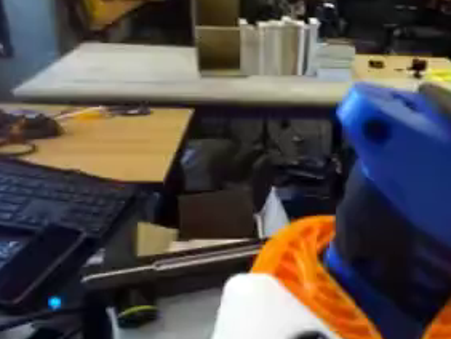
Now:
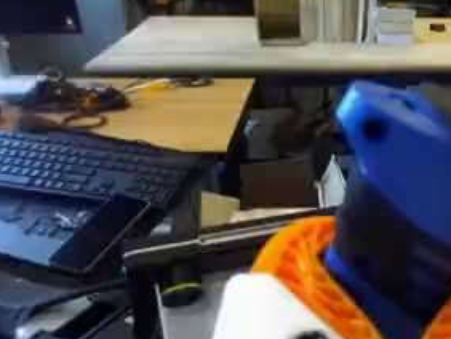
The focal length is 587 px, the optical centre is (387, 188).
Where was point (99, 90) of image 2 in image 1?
[29, 116]
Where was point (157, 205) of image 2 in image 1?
[93, 235]
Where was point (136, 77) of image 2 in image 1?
[69, 104]
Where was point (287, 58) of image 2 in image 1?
[226, 89]
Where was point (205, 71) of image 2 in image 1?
[142, 100]
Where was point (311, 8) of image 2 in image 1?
[251, 41]
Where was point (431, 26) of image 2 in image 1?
[369, 62]
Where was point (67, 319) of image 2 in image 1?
out of view
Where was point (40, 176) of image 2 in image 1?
out of view
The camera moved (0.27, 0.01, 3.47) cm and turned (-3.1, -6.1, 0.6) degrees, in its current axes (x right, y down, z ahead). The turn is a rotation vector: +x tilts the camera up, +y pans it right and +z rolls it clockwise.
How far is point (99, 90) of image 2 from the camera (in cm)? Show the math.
Match in image 1: (29, 116)
Lens distortion: small
With the camera's turn undone = (29, 116) rotated by (3.1, 6.1, -0.6) degrees = (107, 92)
Disparity in x = 107 - 99 = 8 px, too small to triangulate
Estimated depth ≈ 151.9 cm
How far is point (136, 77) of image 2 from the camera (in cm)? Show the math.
Match in image 1: (69, 104)
Lens distortion: small
With the camera's turn undone = (69, 104) rotated by (3.1, 6.1, -0.6) degrees = (142, 79)
Disparity in x = 142 - 136 = 6 px, too small to triangulate
Estimated depth ≈ 175.8 cm
